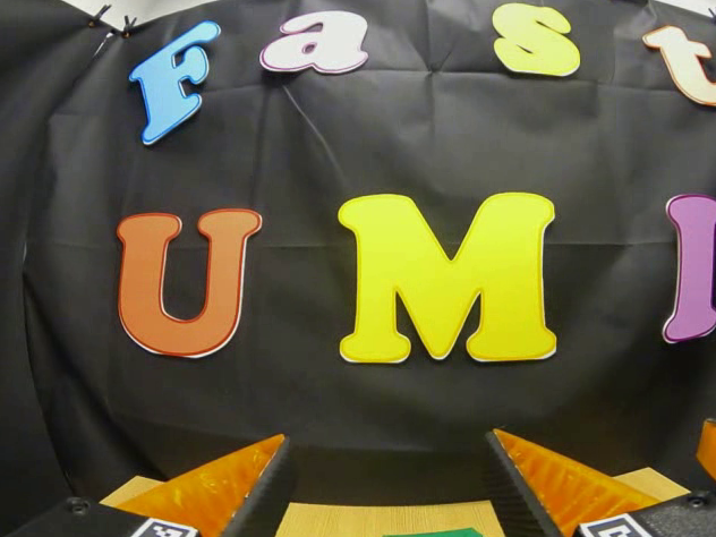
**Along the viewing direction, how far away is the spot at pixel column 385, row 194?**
53.4 centimeters

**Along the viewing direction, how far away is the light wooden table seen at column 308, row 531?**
43.7 centimeters

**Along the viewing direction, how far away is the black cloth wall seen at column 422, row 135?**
53.9 centimeters

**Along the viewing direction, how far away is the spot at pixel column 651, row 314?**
46.8 centimeters

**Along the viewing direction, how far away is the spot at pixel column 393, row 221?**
52.9 centimeters

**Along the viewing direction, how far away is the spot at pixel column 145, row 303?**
56.0 centimeters

